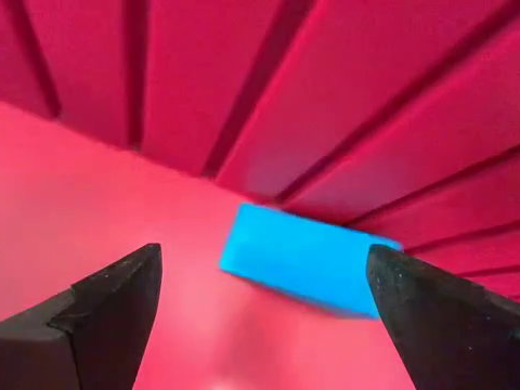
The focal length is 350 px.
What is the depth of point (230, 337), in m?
0.14
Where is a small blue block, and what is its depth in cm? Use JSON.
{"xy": [299, 255], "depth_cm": 13.9}
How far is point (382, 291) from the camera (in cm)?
9.7
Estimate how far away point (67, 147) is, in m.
0.15
